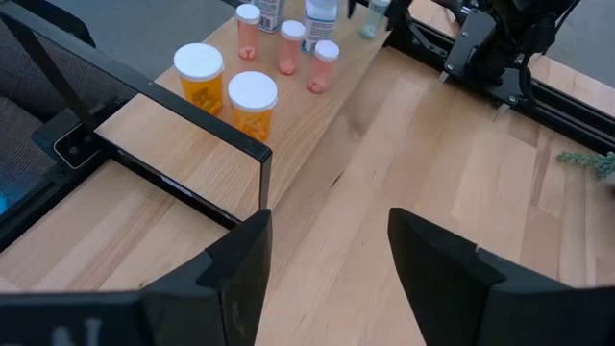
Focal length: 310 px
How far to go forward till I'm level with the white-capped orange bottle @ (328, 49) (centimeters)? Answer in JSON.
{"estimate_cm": 27.3}
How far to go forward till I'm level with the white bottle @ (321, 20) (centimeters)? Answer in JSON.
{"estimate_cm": 32.4}
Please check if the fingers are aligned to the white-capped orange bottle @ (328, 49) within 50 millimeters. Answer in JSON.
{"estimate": false}
